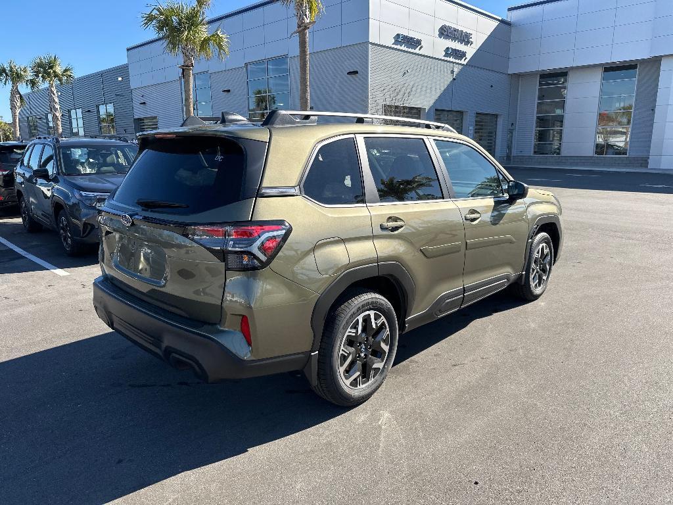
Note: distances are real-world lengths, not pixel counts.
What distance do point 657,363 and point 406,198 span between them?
2.43 meters

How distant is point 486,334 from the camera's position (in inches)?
174

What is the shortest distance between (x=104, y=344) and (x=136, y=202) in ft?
5.82

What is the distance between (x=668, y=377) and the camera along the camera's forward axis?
3.54 m

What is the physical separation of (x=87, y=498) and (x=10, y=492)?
0.41 metres

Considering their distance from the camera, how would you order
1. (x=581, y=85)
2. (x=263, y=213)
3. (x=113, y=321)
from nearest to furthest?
(x=263, y=213), (x=113, y=321), (x=581, y=85)

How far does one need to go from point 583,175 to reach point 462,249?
25.5 meters

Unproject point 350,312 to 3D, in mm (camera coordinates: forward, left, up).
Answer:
(2941, -88, -371)

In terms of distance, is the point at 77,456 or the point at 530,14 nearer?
the point at 77,456

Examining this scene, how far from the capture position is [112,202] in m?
3.34

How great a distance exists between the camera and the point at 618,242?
831cm

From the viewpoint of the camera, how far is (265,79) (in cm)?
2955

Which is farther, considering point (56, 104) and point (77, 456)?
point (56, 104)

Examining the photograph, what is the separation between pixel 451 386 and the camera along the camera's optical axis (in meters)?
3.45

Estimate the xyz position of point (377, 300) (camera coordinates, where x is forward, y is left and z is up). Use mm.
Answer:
(3113, -271, -314)

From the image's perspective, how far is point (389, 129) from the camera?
350 cm

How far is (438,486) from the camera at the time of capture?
8.00 feet

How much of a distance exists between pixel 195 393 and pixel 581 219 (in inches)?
403

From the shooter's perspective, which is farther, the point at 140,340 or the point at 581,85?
the point at 581,85

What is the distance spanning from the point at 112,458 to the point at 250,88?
101 ft

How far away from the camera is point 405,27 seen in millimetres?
25531

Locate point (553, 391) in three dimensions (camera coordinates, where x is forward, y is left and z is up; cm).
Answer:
(336, -154, -99)

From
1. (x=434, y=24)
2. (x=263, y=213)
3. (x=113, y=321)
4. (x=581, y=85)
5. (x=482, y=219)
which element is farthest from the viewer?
(x=581, y=85)
